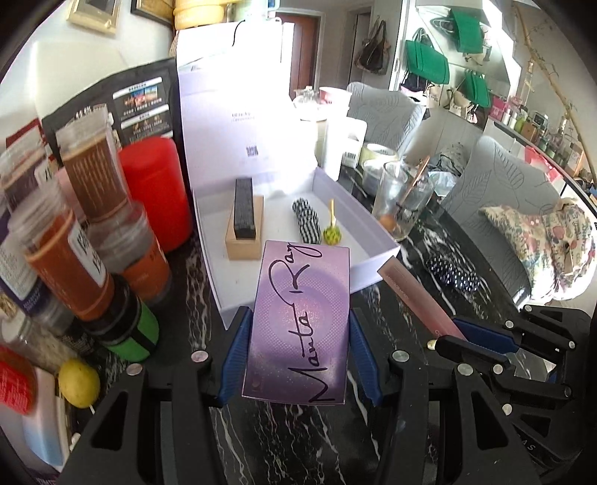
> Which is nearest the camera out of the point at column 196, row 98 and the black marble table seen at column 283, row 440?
The black marble table seen at column 283, row 440.
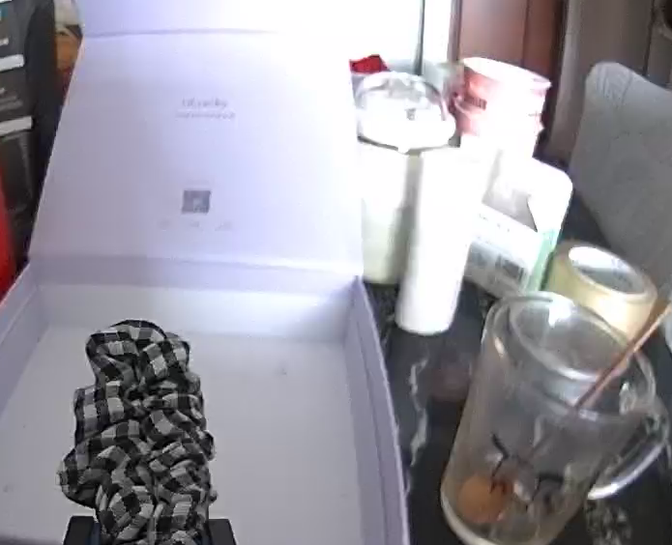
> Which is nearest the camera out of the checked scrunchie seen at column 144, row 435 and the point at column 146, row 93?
The checked scrunchie seen at column 144, row 435.
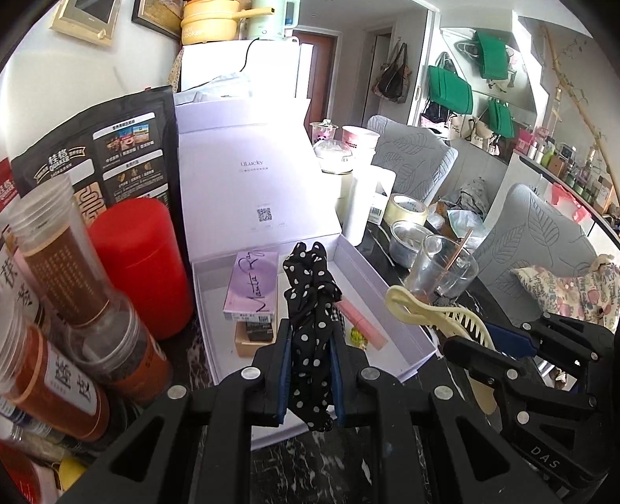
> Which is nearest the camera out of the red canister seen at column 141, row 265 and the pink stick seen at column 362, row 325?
The red canister.
